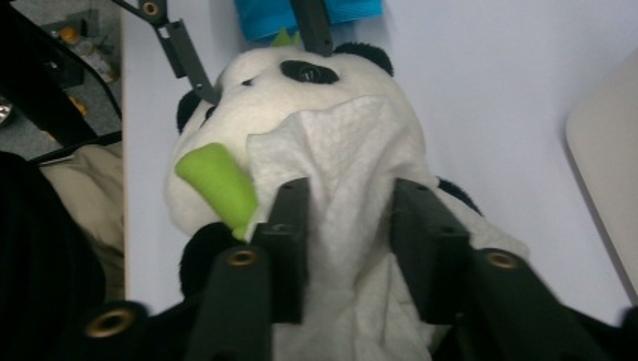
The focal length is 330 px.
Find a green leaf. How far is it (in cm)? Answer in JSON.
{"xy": [218, 184], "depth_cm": 9.8}
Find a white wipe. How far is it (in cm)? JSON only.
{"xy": [342, 158], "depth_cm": 10.5}
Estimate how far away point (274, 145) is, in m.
0.109
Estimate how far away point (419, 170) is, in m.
0.111
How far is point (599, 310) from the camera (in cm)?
19.7
